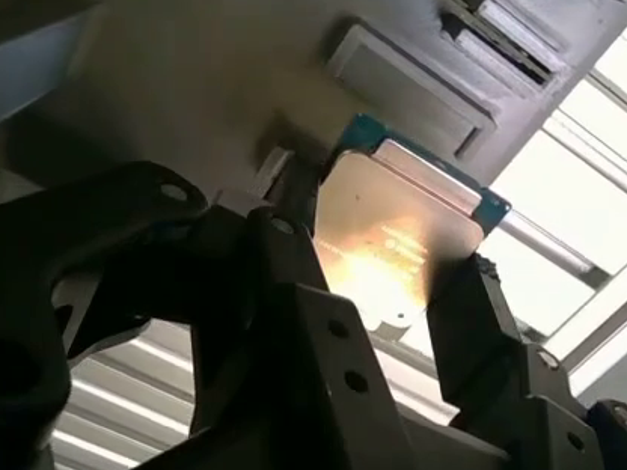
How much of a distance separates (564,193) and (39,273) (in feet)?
0.648

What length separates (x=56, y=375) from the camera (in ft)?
0.219

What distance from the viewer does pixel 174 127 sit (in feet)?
0.703

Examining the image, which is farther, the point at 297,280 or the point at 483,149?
the point at 483,149

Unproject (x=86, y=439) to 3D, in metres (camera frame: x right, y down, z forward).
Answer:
(-0.114, 0.104, 0.308)

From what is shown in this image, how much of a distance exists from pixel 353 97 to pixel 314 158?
0.027 metres

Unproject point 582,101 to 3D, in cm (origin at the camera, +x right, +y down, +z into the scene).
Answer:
(9.6, -4.8, 20.6)

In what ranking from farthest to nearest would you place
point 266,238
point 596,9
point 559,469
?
1. point 596,9
2. point 266,238
3. point 559,469

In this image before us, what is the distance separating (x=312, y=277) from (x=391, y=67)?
0.111 m

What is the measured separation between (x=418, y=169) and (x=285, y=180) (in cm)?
3.0

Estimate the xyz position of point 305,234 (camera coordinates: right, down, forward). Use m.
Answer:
(-0.001, 0.000, 0.113)

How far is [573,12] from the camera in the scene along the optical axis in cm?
18.3

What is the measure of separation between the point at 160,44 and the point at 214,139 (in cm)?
3.5

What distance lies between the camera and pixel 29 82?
0.582 feet

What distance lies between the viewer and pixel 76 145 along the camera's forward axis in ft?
0.724

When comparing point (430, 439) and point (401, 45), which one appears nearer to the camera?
point (430, 439)

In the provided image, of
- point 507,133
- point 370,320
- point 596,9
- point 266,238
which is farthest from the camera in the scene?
point 507,133

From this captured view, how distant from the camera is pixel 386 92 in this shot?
0.194 m

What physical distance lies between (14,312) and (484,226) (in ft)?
0.339

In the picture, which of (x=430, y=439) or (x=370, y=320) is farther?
(x=370, y=320)

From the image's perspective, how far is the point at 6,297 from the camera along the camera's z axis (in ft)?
0.239

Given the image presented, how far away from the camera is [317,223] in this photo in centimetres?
14.2

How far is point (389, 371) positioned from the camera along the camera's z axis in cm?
27.3
